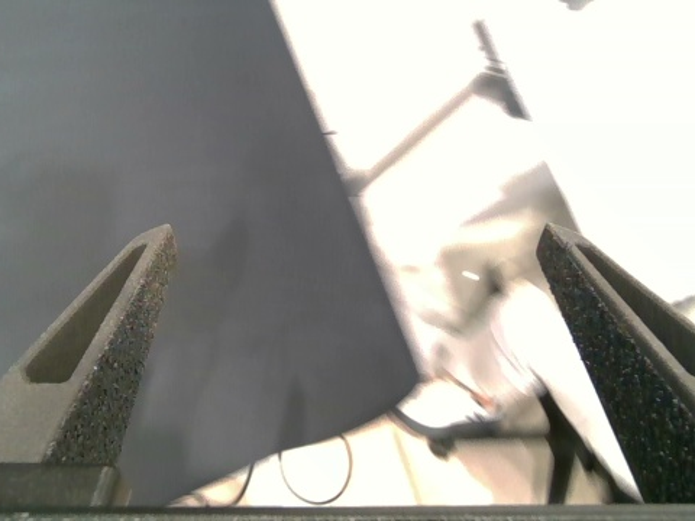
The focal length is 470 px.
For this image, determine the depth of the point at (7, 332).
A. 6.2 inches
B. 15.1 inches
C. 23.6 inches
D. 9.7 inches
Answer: D.
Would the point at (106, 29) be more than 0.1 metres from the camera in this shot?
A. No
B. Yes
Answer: B.
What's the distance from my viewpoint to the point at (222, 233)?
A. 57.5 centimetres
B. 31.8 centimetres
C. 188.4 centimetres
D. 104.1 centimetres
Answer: B.
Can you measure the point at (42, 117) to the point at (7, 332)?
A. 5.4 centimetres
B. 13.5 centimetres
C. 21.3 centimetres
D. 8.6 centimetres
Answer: B.
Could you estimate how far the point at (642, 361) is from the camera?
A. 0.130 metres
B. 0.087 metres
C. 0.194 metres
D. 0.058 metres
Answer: B.
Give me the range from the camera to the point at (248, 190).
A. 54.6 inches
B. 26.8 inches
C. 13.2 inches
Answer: C.
